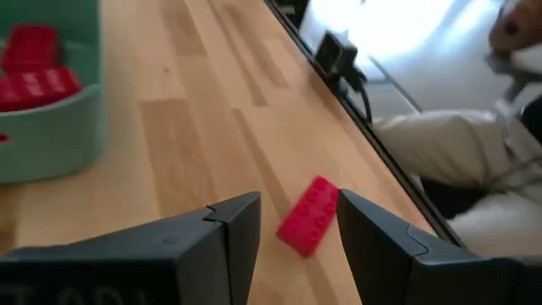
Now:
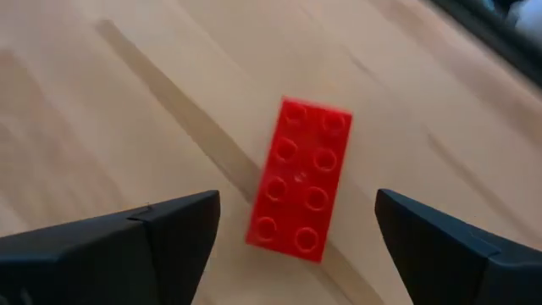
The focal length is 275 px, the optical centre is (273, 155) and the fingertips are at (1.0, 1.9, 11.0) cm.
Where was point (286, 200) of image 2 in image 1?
[301, 224]
